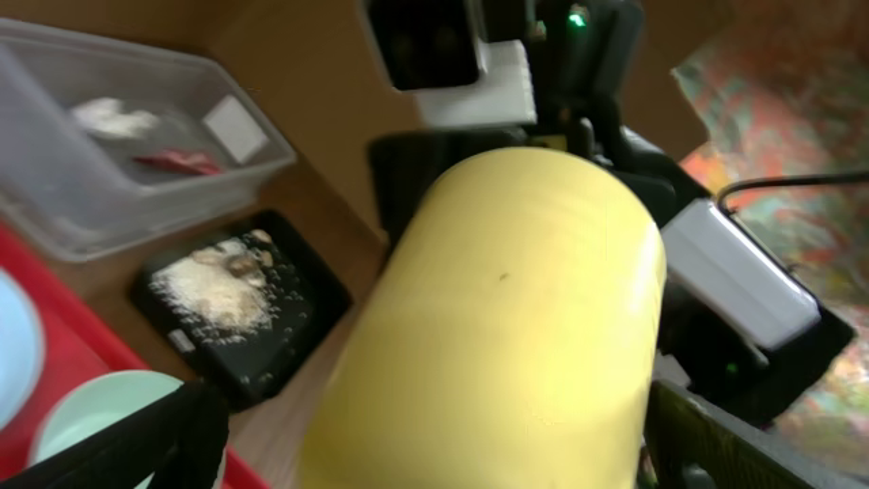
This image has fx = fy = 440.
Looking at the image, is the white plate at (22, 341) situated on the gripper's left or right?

left

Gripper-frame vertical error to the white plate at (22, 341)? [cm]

12.5 centimetres down

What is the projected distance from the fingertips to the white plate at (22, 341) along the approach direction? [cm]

17.7 centimetres

